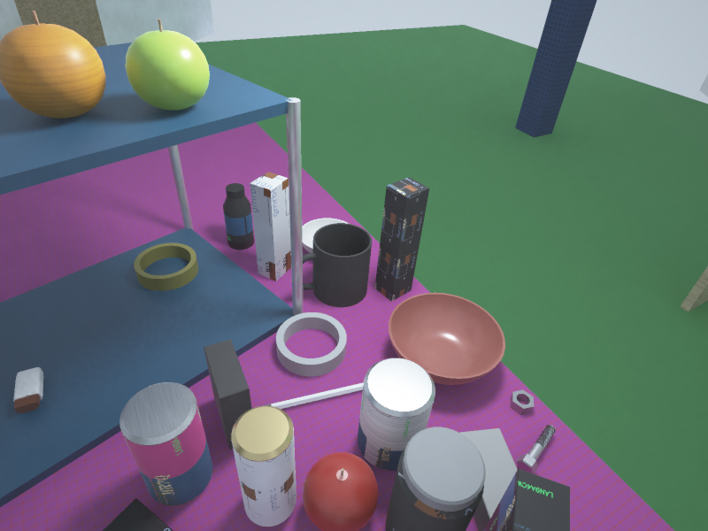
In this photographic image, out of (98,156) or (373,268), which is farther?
(373,268)

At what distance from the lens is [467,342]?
0.658 meters

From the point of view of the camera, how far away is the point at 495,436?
19.92 inches

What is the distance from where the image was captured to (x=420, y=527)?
1.267 ft

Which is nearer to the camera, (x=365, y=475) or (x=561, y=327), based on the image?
(x=365, y=475)

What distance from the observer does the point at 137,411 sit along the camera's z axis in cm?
41.6

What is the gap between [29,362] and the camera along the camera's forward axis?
1.914ft

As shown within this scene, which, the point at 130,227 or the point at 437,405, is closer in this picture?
the point at 437,405

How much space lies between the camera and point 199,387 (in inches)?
22.98

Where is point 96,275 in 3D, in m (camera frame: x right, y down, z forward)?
(-0.403, 0.016, 0.719)

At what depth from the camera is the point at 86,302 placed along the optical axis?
672mm

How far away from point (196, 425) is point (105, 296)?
355 millimetres

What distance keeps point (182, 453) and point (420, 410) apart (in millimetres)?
226

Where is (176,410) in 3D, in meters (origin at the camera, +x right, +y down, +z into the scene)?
(-0.161, 0.132, 0.419)

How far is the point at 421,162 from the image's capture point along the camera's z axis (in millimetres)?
2654

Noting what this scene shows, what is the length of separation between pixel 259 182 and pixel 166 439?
37.7 centimetres
